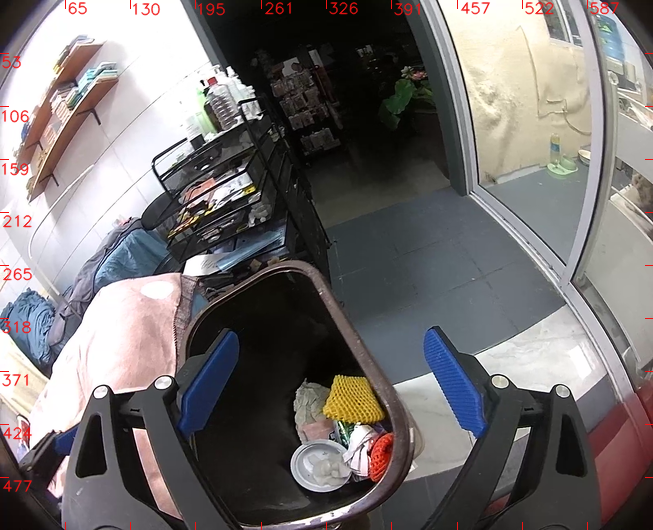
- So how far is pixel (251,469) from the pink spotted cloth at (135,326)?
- approx. 25.9cm
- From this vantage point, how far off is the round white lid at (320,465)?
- approx. 30.9cm
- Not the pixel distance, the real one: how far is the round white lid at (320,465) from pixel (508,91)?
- approx. 170.5cm
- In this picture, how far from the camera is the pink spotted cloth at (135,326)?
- approx. 28.1cm
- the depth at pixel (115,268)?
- approx. 82.0cm
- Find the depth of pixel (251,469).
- approx. 22.9cm
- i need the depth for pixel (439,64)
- approx. 83.6cm
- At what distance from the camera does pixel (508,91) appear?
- approx. 86.7cm
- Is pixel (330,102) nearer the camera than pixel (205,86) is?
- no
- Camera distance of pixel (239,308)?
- approx. 33.6cm
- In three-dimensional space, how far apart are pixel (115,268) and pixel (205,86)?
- approx. 85.6cm
